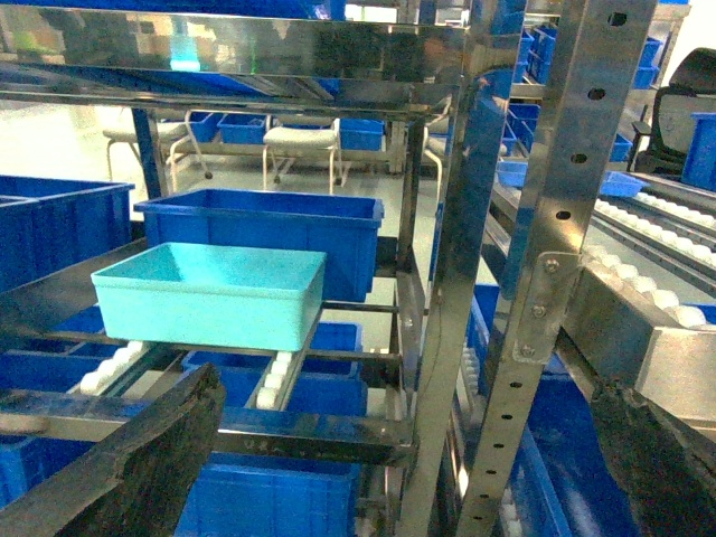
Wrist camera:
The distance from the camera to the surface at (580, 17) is 0.324 m.
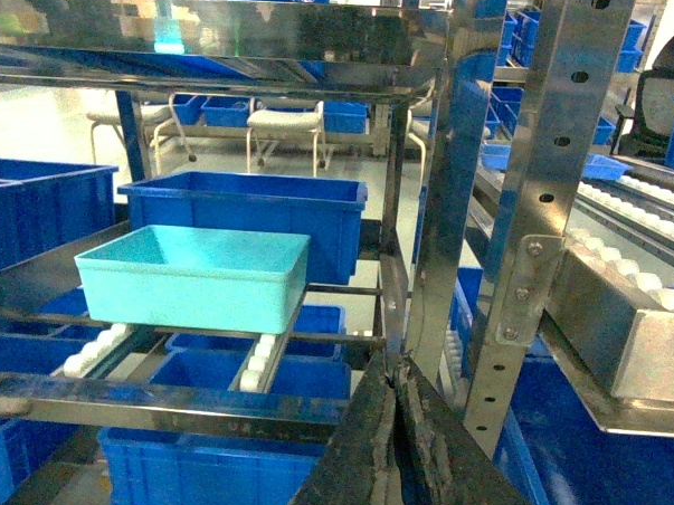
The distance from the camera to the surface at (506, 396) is 0.510 m.
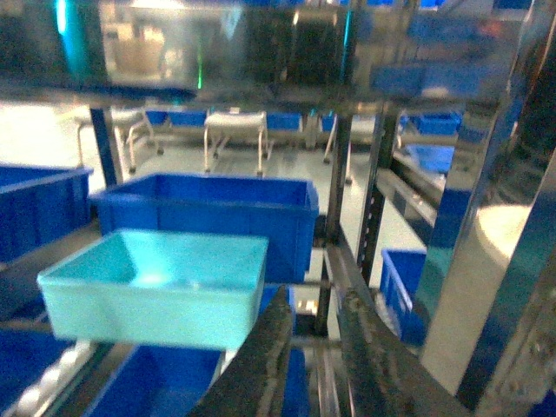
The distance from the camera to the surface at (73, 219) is 1.002 m.
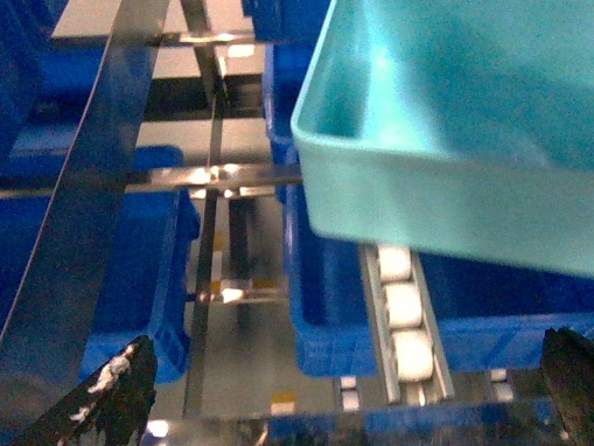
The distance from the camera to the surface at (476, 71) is 0.422 m.
